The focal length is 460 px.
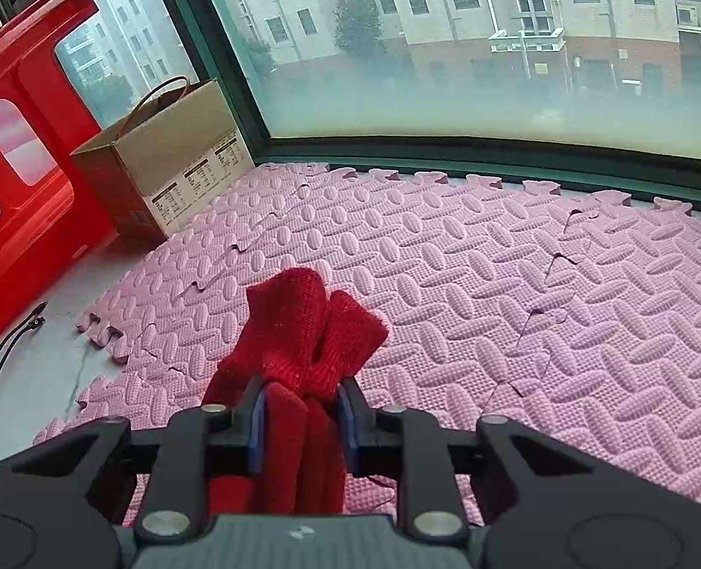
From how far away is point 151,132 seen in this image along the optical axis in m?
0.468

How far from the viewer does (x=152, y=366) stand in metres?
0.336

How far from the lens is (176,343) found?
350mm

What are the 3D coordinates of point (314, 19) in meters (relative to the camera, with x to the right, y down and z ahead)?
(-0.033, -0.292, 0.452)

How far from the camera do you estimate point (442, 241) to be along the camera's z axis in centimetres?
34.7

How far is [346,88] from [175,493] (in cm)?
50.7

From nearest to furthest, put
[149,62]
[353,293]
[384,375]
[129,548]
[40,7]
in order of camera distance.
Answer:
[129,548] < [384,375] < [353,293] < [40,7] < [149,62]

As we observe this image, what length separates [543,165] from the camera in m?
0.388

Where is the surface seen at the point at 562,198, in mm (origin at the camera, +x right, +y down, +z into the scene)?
(174, -68, 345)

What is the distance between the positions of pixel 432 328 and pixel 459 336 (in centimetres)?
1.9

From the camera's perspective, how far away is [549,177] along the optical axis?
37.7cm

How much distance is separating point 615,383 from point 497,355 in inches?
2.80

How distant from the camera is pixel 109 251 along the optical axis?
21.99 inches

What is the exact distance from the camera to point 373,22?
417mm

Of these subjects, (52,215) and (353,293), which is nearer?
(353,293)

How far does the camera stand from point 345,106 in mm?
516

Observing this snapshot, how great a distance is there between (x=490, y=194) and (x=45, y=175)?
2.838 ft

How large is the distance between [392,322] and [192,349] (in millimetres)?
154

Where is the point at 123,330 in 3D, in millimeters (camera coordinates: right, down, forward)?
(-206, 43, 387)

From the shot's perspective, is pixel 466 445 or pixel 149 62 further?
pixel 149 62

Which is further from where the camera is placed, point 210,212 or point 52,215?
point 52,215

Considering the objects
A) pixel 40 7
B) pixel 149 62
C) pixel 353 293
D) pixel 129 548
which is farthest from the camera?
pixel 149 62

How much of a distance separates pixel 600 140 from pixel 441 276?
0.701 feet
